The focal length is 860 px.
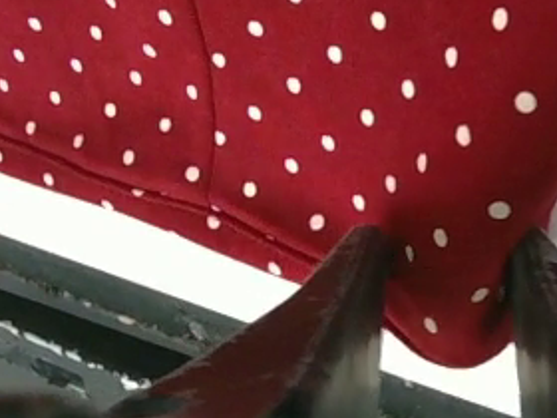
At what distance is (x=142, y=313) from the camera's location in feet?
0.91

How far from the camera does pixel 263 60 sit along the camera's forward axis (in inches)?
6.47

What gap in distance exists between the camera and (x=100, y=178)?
0.22 meters

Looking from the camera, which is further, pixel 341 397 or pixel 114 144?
pixel 114 144

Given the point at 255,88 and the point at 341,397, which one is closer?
the point at 341,397

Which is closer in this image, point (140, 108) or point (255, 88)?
point (255, 88)

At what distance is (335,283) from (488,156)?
40 mm

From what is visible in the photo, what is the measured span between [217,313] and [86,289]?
58mm

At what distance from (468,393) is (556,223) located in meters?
0.06

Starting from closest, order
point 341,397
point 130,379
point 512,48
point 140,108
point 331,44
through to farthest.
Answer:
point 341,397, point 512,48, point 331,44, point 140,108, point 130,379

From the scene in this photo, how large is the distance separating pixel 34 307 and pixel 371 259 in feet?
0.71

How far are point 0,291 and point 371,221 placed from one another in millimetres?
203

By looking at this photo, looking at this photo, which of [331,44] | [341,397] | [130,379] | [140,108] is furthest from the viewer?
[130,379]

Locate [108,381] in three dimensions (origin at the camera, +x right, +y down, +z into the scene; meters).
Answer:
(-0.052, 0.055, 0.298)

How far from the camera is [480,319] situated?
6.24 inches

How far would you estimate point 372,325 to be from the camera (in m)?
0.12

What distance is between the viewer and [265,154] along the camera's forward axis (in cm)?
17.8

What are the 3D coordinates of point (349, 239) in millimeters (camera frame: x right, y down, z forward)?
(12, 5, 137)

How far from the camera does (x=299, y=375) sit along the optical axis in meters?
0.08

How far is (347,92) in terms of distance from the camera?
6.08 inches

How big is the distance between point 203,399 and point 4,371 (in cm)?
28.3

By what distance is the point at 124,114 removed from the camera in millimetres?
203

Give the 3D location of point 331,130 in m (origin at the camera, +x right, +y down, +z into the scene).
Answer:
(0.010, -0.015, 0.162)
